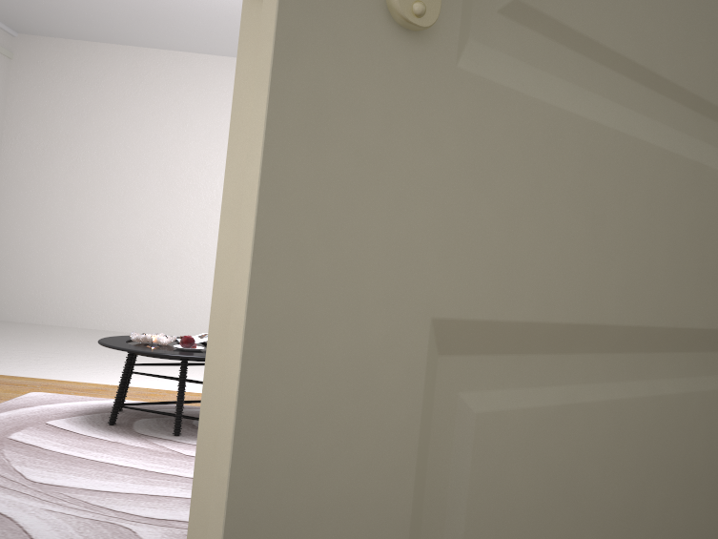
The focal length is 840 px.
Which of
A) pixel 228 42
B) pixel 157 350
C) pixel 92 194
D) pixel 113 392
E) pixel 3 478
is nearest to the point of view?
pixel 3 478

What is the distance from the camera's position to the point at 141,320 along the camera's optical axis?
9.71 metres

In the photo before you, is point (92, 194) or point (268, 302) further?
point (92, 194)

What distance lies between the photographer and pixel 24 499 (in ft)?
10.6

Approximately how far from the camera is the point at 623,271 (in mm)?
542

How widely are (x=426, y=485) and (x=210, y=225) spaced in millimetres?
9430

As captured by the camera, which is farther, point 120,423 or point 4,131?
point 4,131

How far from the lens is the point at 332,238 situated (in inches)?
14.3

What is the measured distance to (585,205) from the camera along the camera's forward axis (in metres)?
0.50

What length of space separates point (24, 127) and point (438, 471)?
401 inches

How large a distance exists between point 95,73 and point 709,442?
9886 millimetres

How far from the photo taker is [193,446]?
4291mm

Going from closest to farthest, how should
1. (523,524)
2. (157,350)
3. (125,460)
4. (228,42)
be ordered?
(523,524) → (125,460) → (157,350) → (228,42)

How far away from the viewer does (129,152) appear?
9.71 metres

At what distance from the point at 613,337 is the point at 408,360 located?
21cm

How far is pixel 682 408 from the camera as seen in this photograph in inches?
24.9

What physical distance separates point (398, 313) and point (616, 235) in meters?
0.21

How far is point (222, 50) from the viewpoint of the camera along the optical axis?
30.8 ft

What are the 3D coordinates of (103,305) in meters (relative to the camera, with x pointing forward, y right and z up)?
(9.71, -2.86, -0.40)

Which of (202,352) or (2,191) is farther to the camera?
(2,191)

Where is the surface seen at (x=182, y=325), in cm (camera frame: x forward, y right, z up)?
(969, -198, -63)

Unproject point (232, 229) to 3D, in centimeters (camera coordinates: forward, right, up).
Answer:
(36, -5, 2)

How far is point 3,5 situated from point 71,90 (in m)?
1.32
